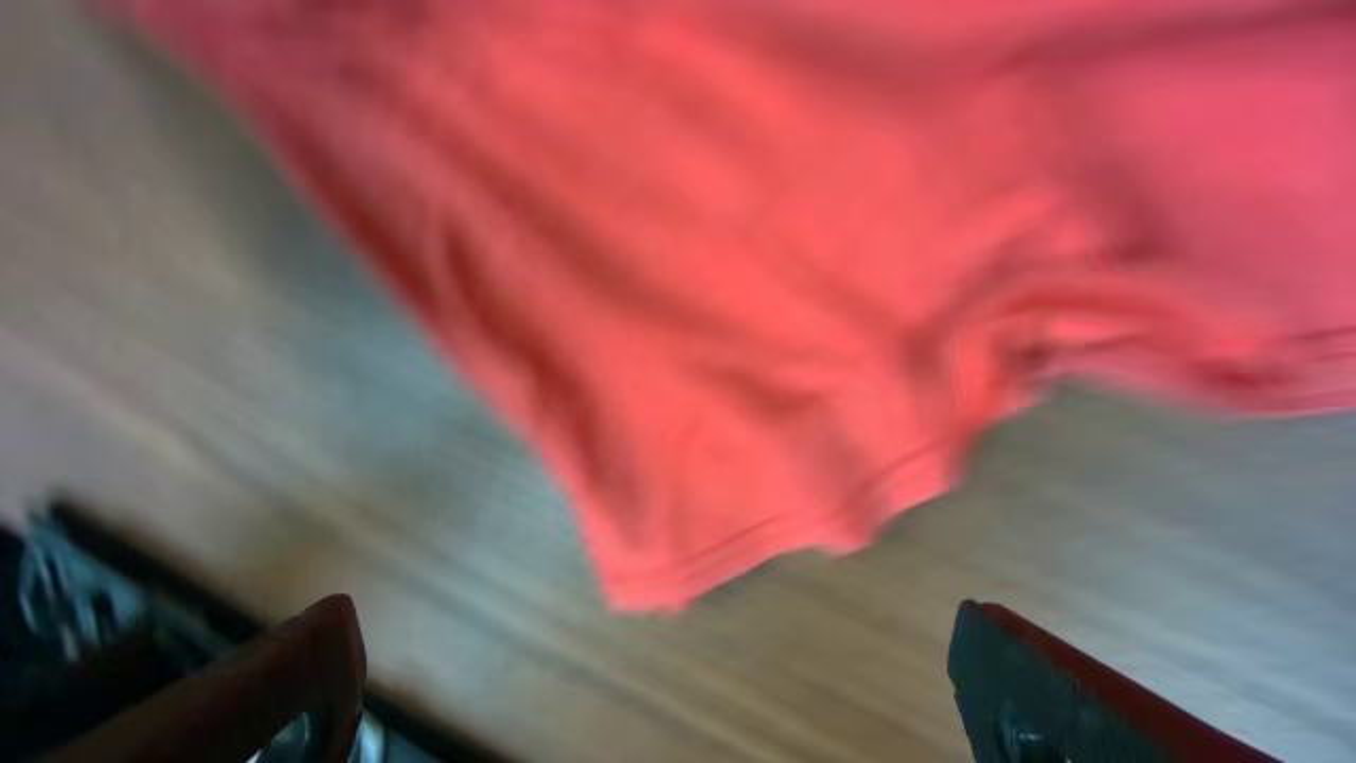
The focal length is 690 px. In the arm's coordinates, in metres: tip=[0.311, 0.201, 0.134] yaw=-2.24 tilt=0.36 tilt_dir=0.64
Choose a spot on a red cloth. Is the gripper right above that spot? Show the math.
Red cloth: pixel (755, 225)
Where the gripper would land: (826, 345)
Gap right in the image ≈ -0.026 m
Gap up in the image ≈ 0.037 m
Image right, in the arm's axes = (cos(yaw), sin(yaw)) = (cos(-2.24), sin(-2.24)) = (-0.620, -0.784)
Image up, in the arm's axes = (-sin(yaw), cos(yaw)) = (0.784, -0.620)
Move = gap right · image right + gap up · image up = -0.026 · (-0.620, -0.784) + 0.037 · (0.784, -0.620) = (0.045, -0.003) m
New position = tip + move = (0.311, 0.201) + (0.045, -0.003) = (0.356, 0.198) m
Length of the move = √(0.045² + (-0.003)²) = 0.045 m
Lined up (within 0.02 m)? 0.045 ≥ 0.02, so no
